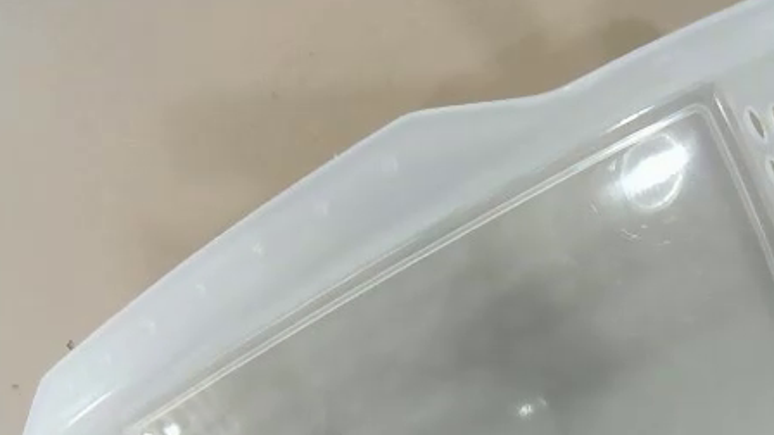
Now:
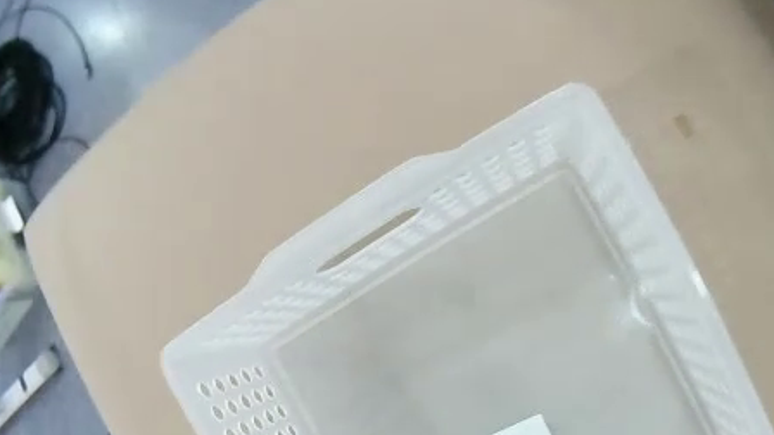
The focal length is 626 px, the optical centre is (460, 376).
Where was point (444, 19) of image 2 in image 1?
out of view
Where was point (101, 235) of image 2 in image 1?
out of view
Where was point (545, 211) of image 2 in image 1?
[654, 185]
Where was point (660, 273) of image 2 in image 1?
out of view
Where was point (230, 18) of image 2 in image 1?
out of view
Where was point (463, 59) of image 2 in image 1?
out of view
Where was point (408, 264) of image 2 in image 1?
[377, 281]
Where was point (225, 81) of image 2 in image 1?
out of view
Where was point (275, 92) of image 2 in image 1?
out of view
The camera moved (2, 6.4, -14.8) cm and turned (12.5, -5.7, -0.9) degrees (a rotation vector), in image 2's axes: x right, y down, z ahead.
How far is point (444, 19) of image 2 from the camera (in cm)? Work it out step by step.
Same point in image 1: out of view, so can't triangulate
Estimated depth ≈ 27.9 cm
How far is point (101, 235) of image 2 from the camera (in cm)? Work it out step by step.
Same point in image 1: out of view, so can't triangulate
Estimated depth ≈ 33.1 cm
